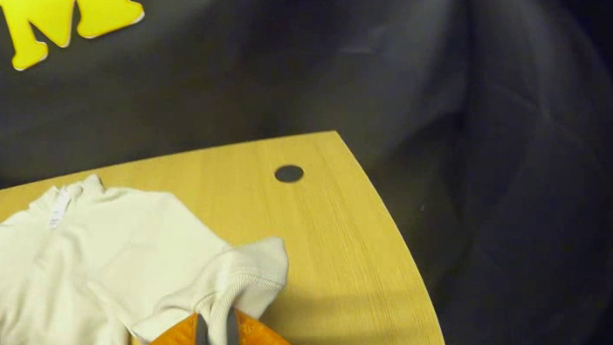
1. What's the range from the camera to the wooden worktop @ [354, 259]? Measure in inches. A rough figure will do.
15
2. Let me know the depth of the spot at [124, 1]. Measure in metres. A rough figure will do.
0.38
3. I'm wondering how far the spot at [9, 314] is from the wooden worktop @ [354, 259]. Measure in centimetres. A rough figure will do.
57
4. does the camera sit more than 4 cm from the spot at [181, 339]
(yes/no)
Yes
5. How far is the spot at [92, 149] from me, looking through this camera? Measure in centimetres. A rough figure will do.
56
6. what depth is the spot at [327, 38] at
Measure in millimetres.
546
